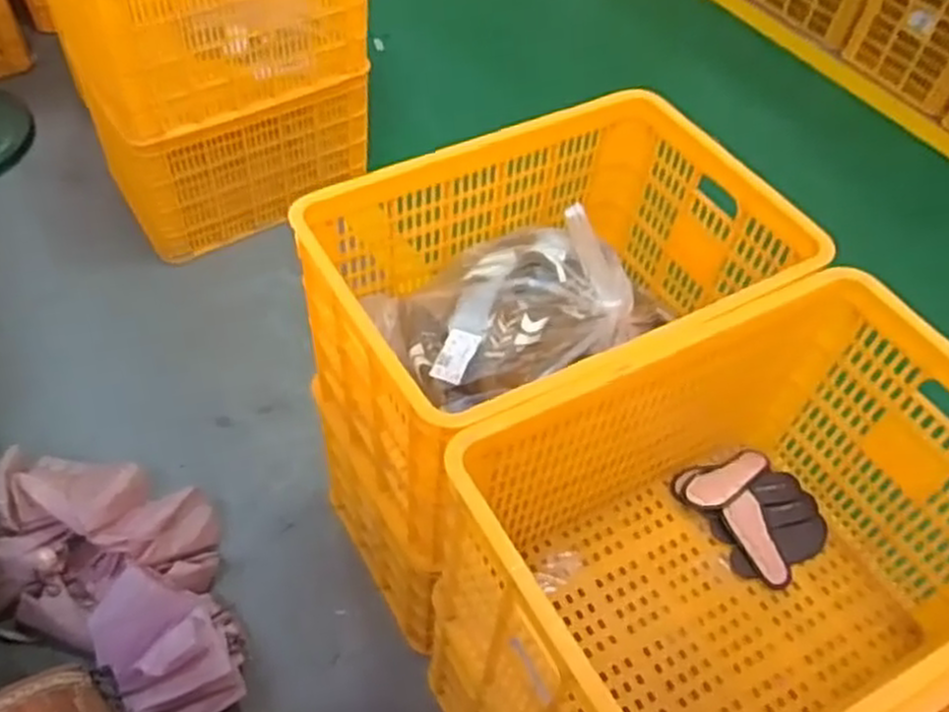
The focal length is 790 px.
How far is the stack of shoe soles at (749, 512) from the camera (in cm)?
117.4
